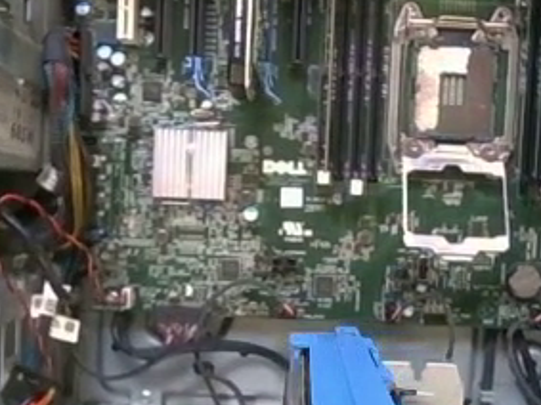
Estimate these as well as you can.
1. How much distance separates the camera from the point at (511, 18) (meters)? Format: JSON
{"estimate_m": 0.470}
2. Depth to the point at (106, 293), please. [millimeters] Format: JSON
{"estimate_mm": 468}
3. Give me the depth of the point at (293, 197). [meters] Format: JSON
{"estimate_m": 0.466}
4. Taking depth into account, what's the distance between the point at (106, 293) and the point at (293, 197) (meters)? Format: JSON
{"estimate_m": 0.130}
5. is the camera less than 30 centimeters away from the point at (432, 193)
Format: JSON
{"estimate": false}
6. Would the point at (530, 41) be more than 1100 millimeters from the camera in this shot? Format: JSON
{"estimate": false}
